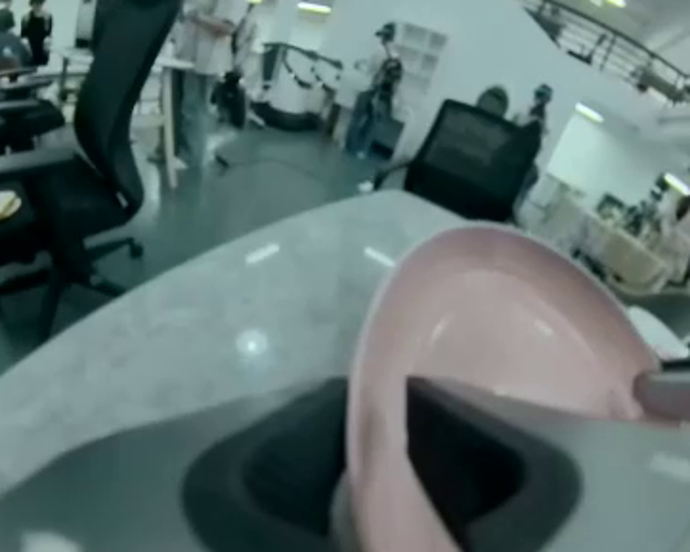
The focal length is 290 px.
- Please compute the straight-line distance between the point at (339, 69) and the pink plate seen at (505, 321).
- 4.426 metres
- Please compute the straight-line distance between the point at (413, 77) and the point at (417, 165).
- 3.108 metres
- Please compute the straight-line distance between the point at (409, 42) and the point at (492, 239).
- 4.306 metres
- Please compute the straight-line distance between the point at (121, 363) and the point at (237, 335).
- 0.073 metres
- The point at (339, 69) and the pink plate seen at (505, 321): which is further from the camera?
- the point at (339, 69)
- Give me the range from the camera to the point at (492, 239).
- 0.150 metres
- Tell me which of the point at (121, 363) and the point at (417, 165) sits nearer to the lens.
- the point at (121, 363)
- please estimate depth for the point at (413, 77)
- 3.254 metres
